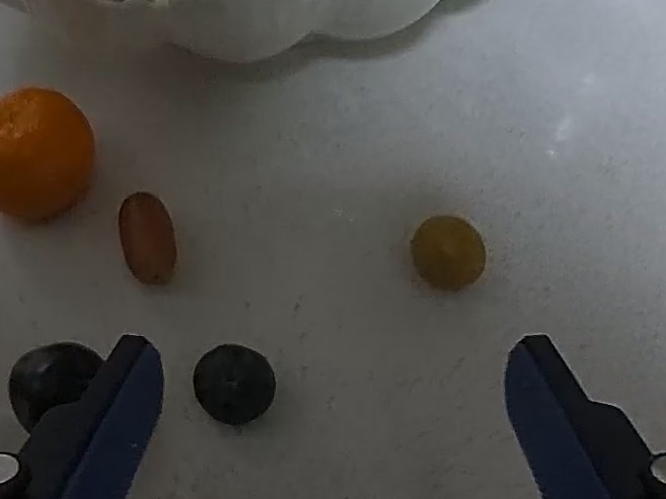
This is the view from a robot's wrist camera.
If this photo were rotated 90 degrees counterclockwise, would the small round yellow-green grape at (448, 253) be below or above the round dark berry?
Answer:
above
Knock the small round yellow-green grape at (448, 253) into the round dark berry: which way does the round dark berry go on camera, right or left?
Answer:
left
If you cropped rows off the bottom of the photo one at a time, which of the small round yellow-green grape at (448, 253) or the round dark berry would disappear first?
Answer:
the round dark berry
